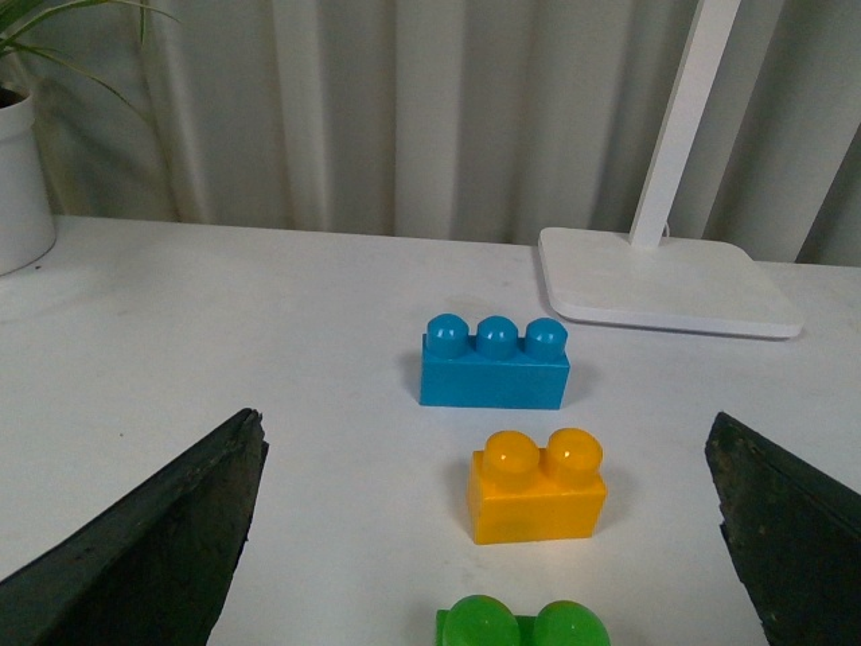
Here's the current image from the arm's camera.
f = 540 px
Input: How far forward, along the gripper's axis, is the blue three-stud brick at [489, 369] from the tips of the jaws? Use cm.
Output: 21.5cm
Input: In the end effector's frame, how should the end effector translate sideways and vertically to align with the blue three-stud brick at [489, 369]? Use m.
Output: 0.029m right, then 0.132m down
